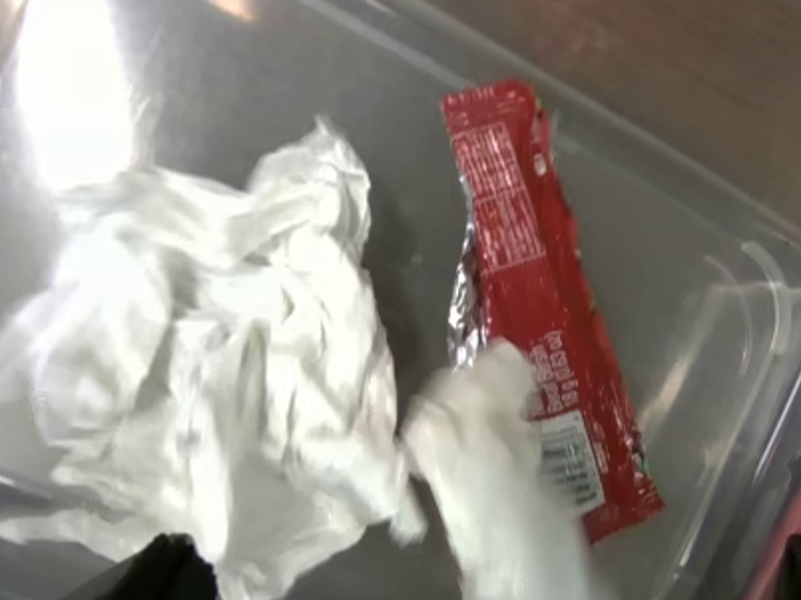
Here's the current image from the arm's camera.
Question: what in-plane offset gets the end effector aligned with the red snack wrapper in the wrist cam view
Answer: 0.3 inches to the right and 0.2 inches up, then it's aligned.

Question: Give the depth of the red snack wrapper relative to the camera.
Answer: 6.9 inches from the camera.

